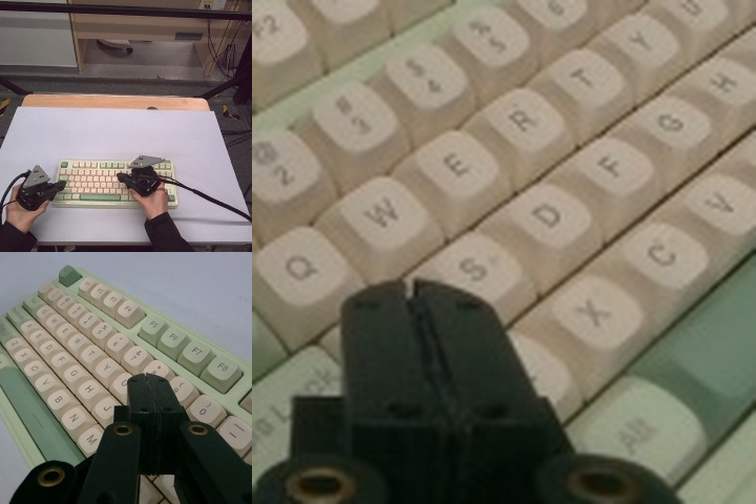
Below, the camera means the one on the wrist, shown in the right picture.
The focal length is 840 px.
Query: Along the viewing direction, how far away is the keyboard seen at (584, 132)? A rough figure will do.
Result: 177 millimeters or so.
Query: How far does the camera sit from the spot at pixel (557, 278)? A rough figure will do.
Result: 154 millimeters or so.
Query: What's the front-to-back distance from the spot at pixel (381, 428) to the spot at pixel (334, 156), relative to the camera? A rough figure will do.
Result: Close to 81 millimeters.
Query: Work out how far the spot at pixel (549, 36) is from the camera's viewpoint. A rough figure will do.
Result: Its depth is about 186 millimeters.
Query: Of the two, the spot at pixel (365, 498) and the spot at pixel (677, 124), which is closest to the camera?
Result: Should be the spot at pixel (365, 498).
Query: quick q: the spot at pixel (712, 102) under 400 millimeters from the cam? (Y/N)
Result: Y
Query: I need the actual distance from the spot at pixel (712, 102) to the keyboard seen at (584, 132), not the on-screen one. A rough figure will do.
Result: The distance is about 28 millimeters.
